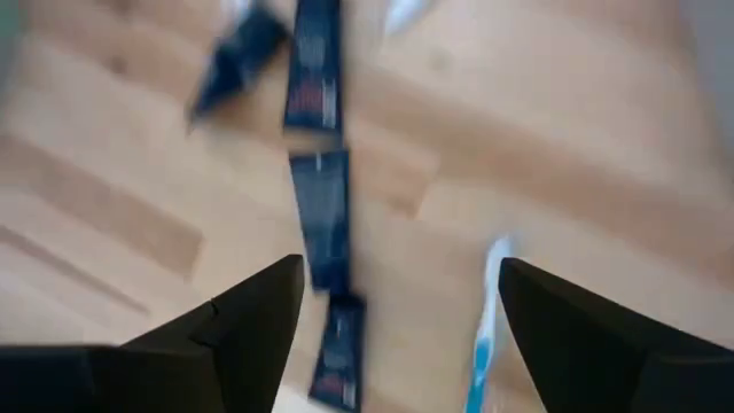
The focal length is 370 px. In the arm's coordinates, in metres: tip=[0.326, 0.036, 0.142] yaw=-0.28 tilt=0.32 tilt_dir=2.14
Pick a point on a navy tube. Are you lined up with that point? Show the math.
Navy tube: at (323, 218)
Where the gripper would land: (436, 202)
Error right in the picture ≈ -0.076 m
Error up in the picture ≈ -0.011 m
Picture right, in the arm's axes = (cos(yaw), sin(yaw)) = (cos(-0.28), sin(-0.28)) = (0.961, -0.276)
Picture up, in the arm's axes = (-sin(yaw), cos(yaw)) = (0.276, 0.961)
Move = error right × picture right + error up × picture up = -0.076 × (0.961, -0.276) + (-0.011) × (0.276, 0.961) = (-0.076, 0.010) m
Goal = tip + move = (0.326, 0.036) + (-0.076, 0.010) = (0.250, 0.046) m
Length of the move = √((-0.076)² + 0.010²) = 0.077 m
Lined up (within 0.02 m)? 0.077 ≥ 0.02, so no
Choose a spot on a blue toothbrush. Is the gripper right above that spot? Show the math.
Blue toothbrush: at (487, 321)
Where the gripper would land: (436, 202)
Error right in the picture ≈ 0.038 m
Error up in the picture ≈ -0.082 m
Picture right, in the arm's axes = (cos(yaw), sin(yaw)) = (cos(-0.28), sin(-0.28)) = (0.961, -0.276)
Picture up, in the arm's axes = (-sin(yaw), cos(yaw)) = (0.276, 0.961)
Move = error right × picture right + error up × picture up = 0.038 × (0.961, -0.276) + (-0.082) × (0.276, 0.961) = (0.014, -0.089) m
Goal = tip + move = (0.326, 0.036) + (0.014, -0.089) = (0.340, -0.053) m
Length of the move = √(0.014² + (-0.089)²) = 0.090 m
Lined up (within 0.02 m)? 0.090 ≥ 0.02, so no
